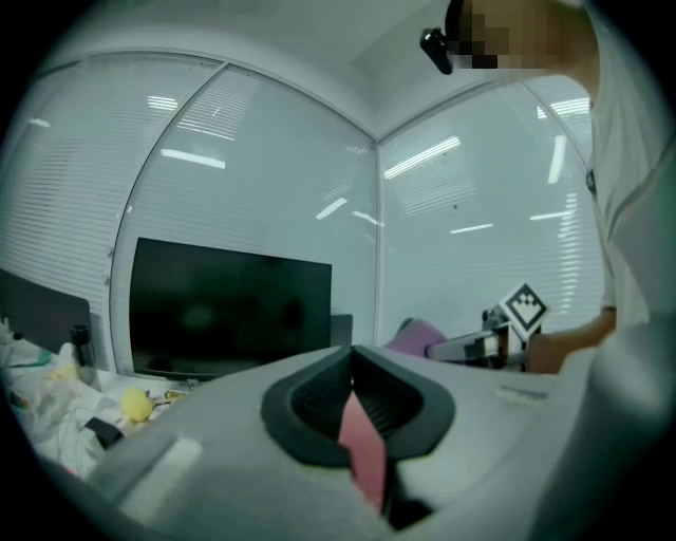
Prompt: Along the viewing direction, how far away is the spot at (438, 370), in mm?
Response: Close to 64 mm.

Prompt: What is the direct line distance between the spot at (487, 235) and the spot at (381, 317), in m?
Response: About 0.759 m.

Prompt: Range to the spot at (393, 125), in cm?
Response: The camera is 104.6 cm from the spot at (393, 125).

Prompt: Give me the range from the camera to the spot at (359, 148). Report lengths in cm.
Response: 105.1 cm or so.

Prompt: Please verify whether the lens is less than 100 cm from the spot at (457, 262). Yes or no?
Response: Yes.

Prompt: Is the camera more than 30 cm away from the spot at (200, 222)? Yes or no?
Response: Yes.

